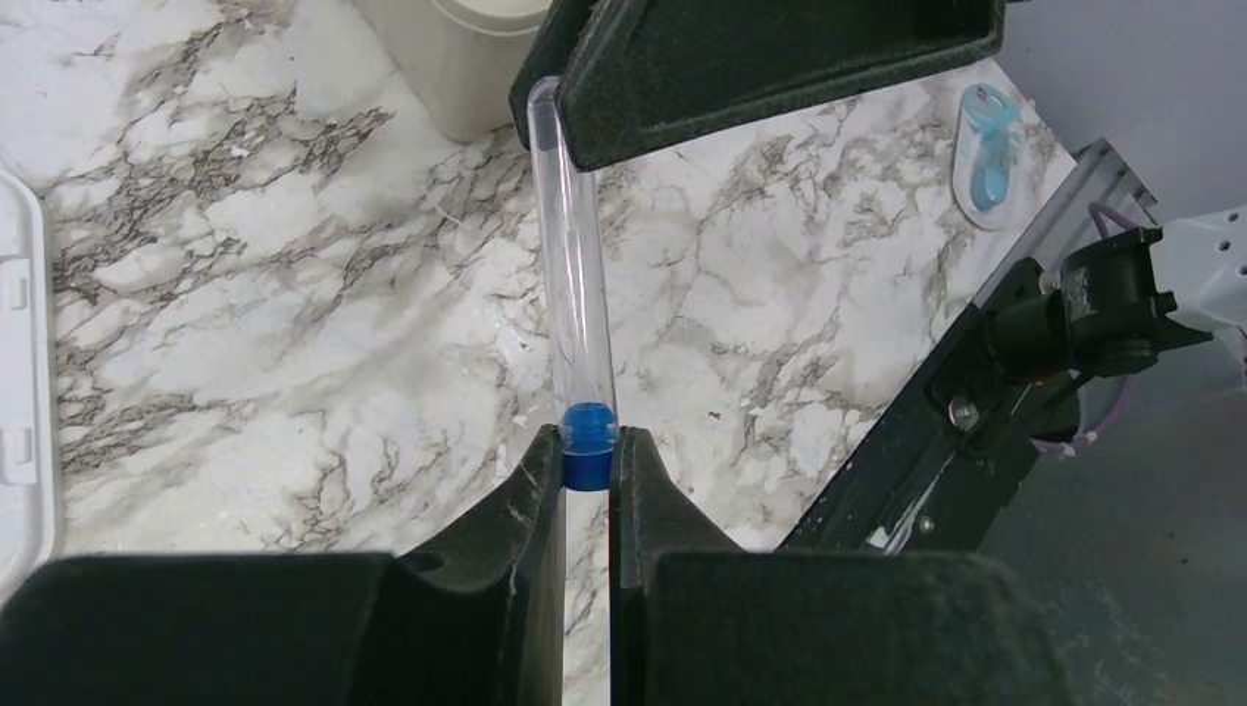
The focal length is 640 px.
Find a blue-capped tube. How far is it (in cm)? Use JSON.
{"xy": [565, 187], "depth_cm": 12.2}
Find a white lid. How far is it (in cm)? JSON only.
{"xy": [28, 403], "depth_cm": 28.8}
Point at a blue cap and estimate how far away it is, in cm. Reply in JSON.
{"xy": [590, 433], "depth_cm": 12.8}
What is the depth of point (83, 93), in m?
0.34
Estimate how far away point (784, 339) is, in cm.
46.7
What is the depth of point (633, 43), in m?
0.11
